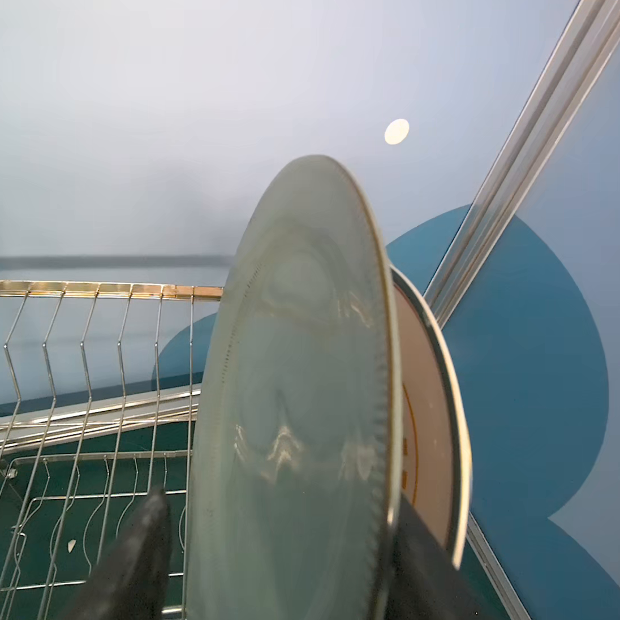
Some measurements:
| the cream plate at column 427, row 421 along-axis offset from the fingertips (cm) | 4.7 |
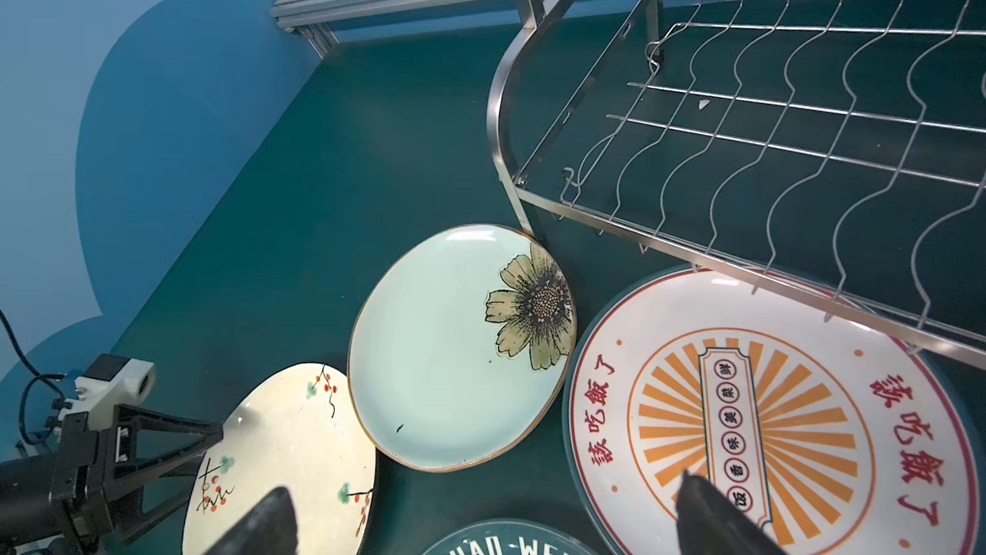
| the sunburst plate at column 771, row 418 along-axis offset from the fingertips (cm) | 11.7 |
